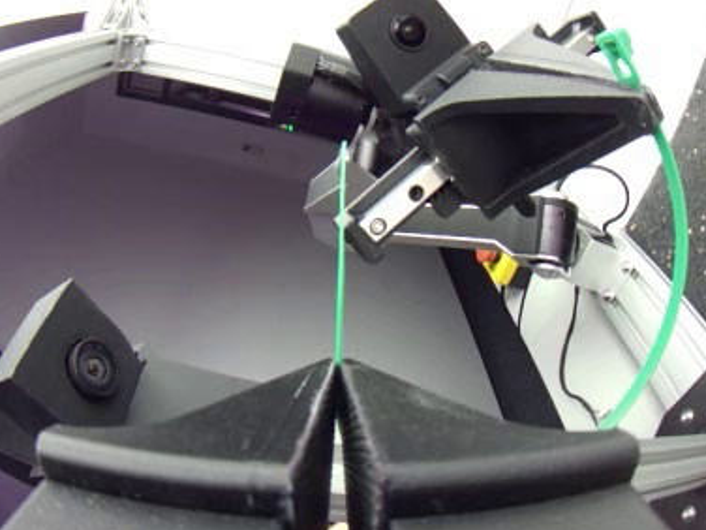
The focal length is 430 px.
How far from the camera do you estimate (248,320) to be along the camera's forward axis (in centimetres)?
166.1

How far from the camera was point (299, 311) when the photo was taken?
182.7 cm

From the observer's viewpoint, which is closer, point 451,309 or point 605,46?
point 605,46

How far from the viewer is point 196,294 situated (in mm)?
1665

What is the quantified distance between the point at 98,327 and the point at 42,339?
0.024m

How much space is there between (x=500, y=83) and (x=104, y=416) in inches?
6.32

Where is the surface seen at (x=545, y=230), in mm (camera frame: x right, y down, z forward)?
(185, -33, 380)

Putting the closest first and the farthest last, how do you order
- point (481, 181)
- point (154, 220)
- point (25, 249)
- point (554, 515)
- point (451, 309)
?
point (554, 515) < point (481, 181) < point (25, 249) < point (154, 220) < point (451, 309)

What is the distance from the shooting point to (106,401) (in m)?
0.105

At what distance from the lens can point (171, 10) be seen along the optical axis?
0.612 metres

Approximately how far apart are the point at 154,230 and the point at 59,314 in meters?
2.013

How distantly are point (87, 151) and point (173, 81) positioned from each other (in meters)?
0.755

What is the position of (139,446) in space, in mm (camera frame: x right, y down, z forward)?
(-23, 20, 40)

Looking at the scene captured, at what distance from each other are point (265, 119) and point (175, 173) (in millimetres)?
728

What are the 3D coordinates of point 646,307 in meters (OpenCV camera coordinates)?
(0.307, 0.046, 0.369)

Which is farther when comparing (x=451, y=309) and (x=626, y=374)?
(x=451, y=309)

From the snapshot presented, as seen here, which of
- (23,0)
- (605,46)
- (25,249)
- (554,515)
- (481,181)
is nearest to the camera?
(554,515)

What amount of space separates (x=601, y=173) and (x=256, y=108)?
8.421 ft

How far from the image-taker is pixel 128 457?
0.037m

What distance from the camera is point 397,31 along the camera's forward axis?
16.8cm

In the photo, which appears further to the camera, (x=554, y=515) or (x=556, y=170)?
(x=556, y=170)

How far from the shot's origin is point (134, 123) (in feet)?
8.584

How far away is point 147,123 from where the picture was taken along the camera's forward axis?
2.637 metres
